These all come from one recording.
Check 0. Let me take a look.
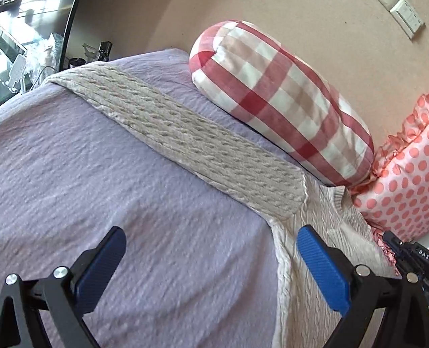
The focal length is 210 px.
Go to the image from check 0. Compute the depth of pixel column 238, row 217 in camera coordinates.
22.9 centimetres.

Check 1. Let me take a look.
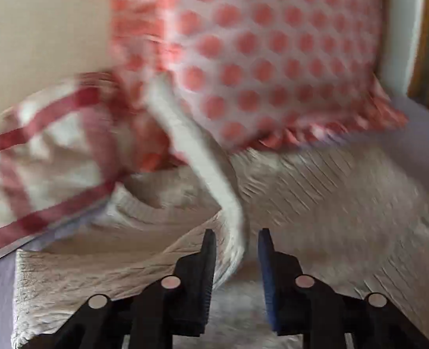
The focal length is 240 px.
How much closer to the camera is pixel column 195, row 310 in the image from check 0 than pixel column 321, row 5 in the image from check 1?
10.5 centimetres.

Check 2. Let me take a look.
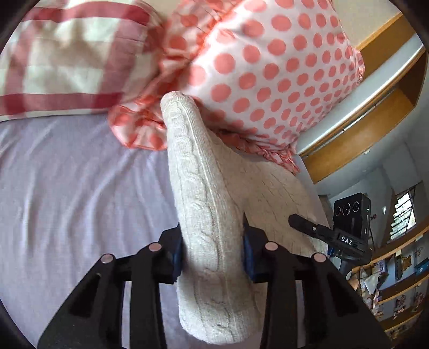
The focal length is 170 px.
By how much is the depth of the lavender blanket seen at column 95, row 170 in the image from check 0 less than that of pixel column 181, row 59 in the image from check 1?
9.0 centimetres.

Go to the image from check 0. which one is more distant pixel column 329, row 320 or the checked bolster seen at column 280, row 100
The checked bolster seen at column 280, row 100.

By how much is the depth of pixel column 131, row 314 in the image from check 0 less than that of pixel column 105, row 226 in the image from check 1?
16.9 centimetres.

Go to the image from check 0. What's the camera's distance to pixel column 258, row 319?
16.6 centimetres.

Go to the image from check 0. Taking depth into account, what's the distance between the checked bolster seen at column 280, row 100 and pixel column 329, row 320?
34.5 centimetres.

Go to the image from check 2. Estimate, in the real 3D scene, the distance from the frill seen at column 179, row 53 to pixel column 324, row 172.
155.0 centimetres.

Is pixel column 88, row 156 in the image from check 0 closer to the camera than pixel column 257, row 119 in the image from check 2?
Yes.

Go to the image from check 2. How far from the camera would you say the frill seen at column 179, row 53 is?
16.4 centimetres.

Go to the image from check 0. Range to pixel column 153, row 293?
13.5 centimetres.

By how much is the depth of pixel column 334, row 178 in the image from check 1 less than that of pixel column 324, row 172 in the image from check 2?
97.2 centimetres.

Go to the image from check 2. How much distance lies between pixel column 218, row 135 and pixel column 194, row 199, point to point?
21.7 centimetres.

